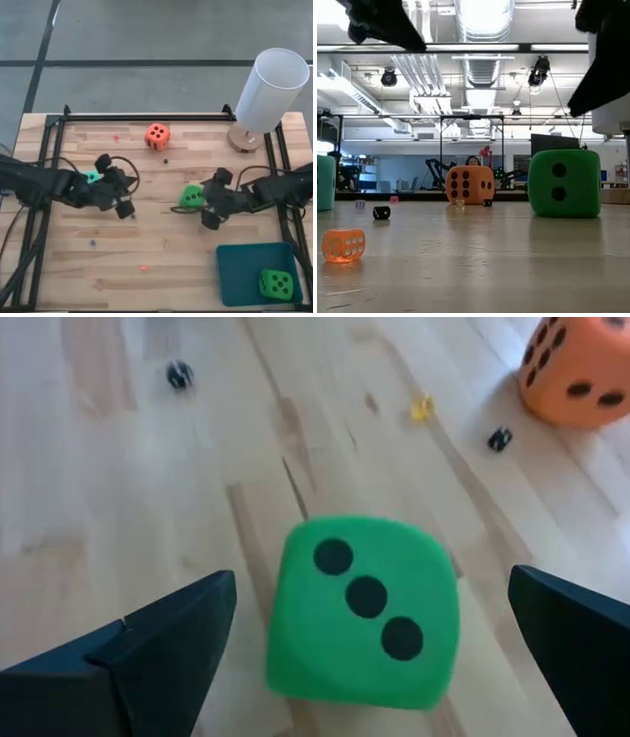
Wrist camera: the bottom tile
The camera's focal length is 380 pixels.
The estimated width of the die at column 365, row 610 is 7.6 cm.
The camera sees the die at column 365, row 610 at a depth of 15.3 cm.
